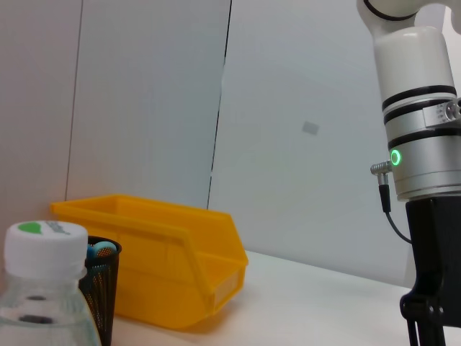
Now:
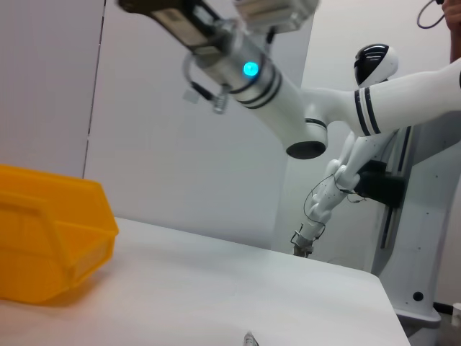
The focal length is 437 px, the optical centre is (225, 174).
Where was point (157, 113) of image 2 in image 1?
[276, 146]
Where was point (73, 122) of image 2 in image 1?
[199, 159]
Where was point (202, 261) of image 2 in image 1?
[331, 295]
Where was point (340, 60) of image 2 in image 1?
out of view
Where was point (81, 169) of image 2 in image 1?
[206, 203]
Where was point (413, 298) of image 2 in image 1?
out of view
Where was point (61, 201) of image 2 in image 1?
[195, 232]
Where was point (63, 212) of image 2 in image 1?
[197, 242]
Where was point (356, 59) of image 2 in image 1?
out of view
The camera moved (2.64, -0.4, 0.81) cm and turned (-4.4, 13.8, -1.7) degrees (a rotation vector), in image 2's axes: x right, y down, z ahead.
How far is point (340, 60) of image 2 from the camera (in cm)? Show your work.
Match in image 1: out of view, so can't triangulate
Depth by eye: about 249.0 cm
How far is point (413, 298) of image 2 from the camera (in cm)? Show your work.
Match in image 1: out of view, so can't triangulate
Depth by eye: about 201.5 cm
